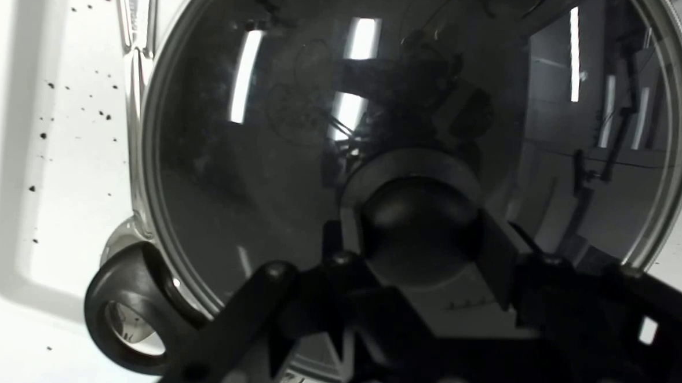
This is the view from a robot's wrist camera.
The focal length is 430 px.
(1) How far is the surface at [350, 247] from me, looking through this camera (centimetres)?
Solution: 13.7 centimetres
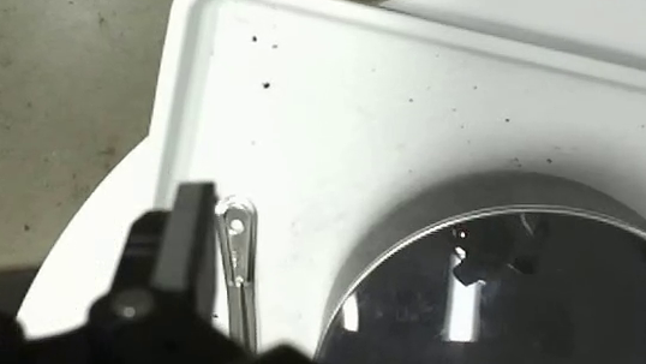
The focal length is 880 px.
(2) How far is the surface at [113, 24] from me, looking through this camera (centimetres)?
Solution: 160.0 centimetres
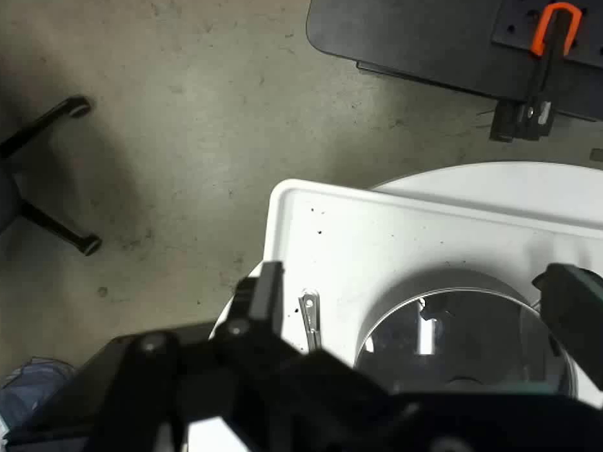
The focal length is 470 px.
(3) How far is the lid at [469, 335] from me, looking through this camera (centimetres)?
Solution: 59.6 centimetres
